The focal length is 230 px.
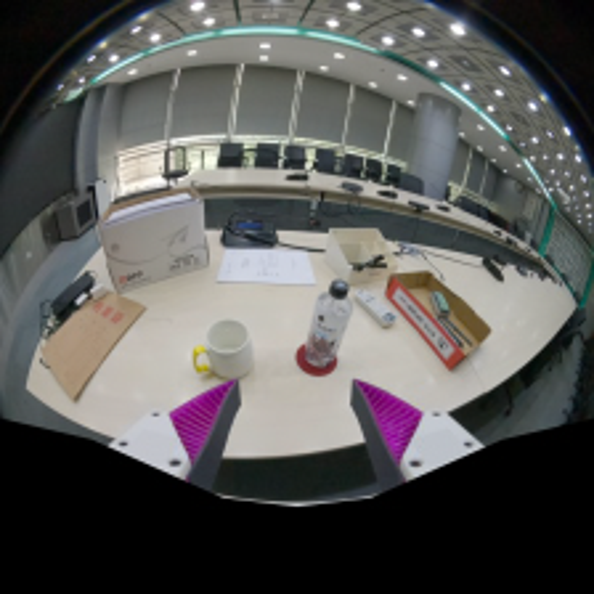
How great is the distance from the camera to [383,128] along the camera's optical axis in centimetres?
448.5

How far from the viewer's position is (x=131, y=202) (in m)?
0.572

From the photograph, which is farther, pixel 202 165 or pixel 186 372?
pixel 202 165

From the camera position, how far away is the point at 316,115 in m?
4.007

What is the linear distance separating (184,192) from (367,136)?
5.765 metres

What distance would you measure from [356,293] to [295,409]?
38.5 cm

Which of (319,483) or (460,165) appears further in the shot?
(460,165)

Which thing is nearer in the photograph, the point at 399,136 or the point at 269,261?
the point at 269,261

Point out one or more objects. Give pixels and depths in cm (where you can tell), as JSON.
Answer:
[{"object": "small red coaster", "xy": [314, 372], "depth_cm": 45.5}, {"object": "water bottle", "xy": [327, 324]}, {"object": "brown envelope", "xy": [91, 346]}, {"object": "white mug", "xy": [226, 348]}, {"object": "white carton", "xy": [152, 242], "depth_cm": 53.1}, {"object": "open red box", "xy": [438, 316]}]

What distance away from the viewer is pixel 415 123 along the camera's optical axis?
130.99 inches

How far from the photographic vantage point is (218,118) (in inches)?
136.76

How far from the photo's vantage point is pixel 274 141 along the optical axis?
420.7cm

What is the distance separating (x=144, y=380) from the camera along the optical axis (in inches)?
14.50

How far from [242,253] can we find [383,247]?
50.4 cm

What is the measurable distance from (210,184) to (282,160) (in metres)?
3.455

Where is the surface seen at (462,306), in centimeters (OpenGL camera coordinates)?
(54.8, -3.5, -62.9)

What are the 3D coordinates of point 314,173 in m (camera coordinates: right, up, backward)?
(0.184, 1.429, -2.448)

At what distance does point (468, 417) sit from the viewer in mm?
1185
